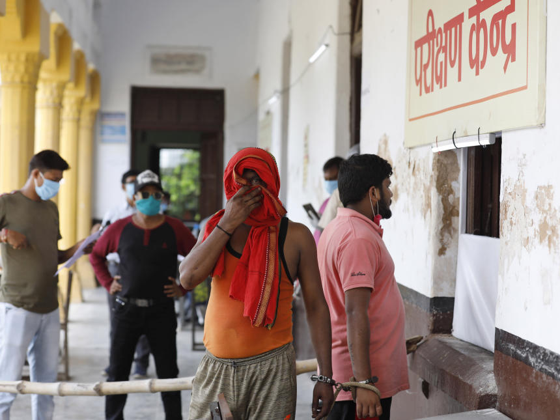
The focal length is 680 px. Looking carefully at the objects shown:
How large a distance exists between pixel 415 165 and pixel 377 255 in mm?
1393

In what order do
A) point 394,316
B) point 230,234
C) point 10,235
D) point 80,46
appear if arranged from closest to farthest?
1. point 230,234
2. point 394,316
3. point 10,235
4. point 80,46

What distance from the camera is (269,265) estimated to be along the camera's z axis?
221 cm

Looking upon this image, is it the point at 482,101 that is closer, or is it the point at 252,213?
the point at 252,213

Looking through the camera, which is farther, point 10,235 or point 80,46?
point 80,46

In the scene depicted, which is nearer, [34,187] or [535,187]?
[535,187]

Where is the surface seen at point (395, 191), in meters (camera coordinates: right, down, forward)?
(0.71, -0.11, 4.20)

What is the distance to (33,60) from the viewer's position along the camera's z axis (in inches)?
294

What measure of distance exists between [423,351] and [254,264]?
1452 mm

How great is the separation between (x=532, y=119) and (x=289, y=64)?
7.74 m

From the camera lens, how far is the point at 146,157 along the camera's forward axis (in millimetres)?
17892

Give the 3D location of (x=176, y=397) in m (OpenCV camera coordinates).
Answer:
(-0.60, 1.09, 3.95)

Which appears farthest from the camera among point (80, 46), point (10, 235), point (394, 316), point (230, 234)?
point (80, 46)

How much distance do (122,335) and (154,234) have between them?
0.62m

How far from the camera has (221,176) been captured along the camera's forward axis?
550 inches

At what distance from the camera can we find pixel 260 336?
2220 millimetres

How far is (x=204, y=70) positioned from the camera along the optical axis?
1377cm

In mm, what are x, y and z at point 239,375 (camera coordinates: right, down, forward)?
(-129, 534, 2205)

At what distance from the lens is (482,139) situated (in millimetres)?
2826

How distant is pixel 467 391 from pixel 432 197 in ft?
3.64

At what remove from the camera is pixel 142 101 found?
13769 millimetres

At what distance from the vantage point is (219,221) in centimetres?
218

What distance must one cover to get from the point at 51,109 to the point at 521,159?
8608 mm
